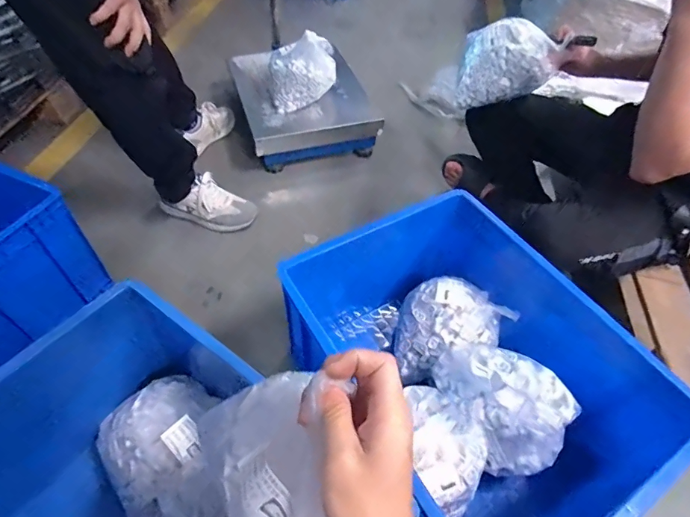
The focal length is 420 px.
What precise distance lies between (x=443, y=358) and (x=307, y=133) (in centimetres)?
77.3

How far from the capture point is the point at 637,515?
1.577ft

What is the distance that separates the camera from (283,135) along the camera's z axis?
46.85 inches

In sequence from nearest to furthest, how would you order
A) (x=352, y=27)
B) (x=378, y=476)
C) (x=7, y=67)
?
(x=378, y=476) → (x=7, y=67) → (x=352, y=27)

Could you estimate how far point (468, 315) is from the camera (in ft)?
2.617

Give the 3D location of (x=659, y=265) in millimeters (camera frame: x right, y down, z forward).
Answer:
(672, 15, 889)

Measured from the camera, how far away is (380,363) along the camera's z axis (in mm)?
276

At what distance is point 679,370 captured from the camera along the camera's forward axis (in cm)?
78.2

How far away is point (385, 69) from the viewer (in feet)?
7.001

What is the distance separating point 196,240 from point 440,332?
0.657 meters

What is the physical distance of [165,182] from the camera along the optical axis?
102.0cm

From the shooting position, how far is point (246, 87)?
1.332 m

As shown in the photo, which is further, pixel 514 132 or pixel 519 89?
pixel 514 132

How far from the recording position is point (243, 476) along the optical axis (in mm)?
353

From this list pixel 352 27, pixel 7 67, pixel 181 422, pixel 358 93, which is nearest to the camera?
pixel 181 422

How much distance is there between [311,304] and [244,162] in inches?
24.33

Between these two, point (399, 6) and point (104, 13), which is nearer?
point (104, 13)

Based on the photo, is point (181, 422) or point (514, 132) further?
point (514, 132)

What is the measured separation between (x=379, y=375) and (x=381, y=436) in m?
0.037

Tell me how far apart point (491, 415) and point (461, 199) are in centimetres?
39.5

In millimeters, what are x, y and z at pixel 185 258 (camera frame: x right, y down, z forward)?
(-408, 1, 1065)

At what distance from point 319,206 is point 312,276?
0.497 metres

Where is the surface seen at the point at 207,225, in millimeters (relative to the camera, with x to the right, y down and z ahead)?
(-355, -86, 1073)
